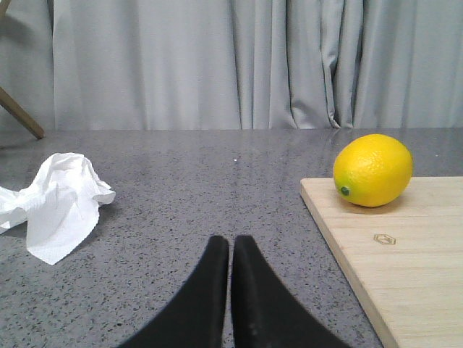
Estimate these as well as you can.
Query: How much more forward travel do the fingers need to be level with the white tissue (inches)?
Result: 8.8 inches.
Query: How much lateral travel brings the tool tip in line with the white tissue (inches)?
Result: Left by 6.4 inches.
